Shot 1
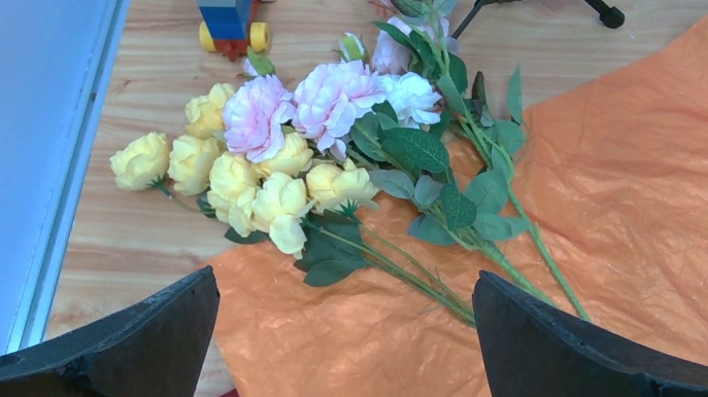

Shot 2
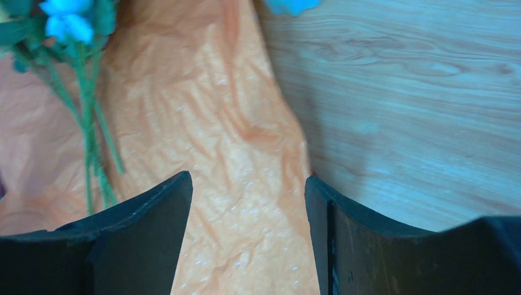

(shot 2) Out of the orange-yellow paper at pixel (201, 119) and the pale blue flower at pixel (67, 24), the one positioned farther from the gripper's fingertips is the pale blue flower.
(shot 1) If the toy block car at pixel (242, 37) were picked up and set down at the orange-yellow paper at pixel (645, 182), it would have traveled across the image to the right.
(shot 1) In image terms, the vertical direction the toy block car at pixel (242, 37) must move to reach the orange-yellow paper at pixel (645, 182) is down.
